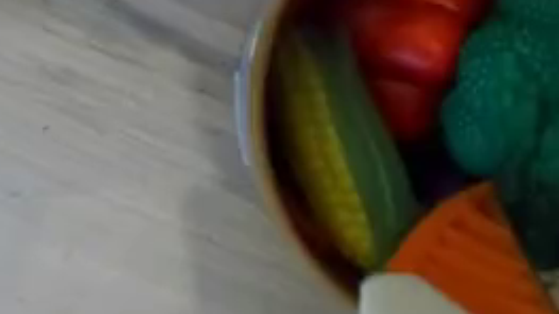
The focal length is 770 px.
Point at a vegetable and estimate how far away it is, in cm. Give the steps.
Position in the image: (336, 138)
Edge pixels: (294, 169), (383, 128)
Size in pixels = sqrt((383 - 294)**2 + (169 - 128)**2) = 98 px
True size ~ 3.0 cm
Distance = focal length * true size / size in pixels = 770 * 3.0 / 98 = 23.6 cm
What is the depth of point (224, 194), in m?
0.30
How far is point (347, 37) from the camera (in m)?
0.24
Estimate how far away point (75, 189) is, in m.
0.29
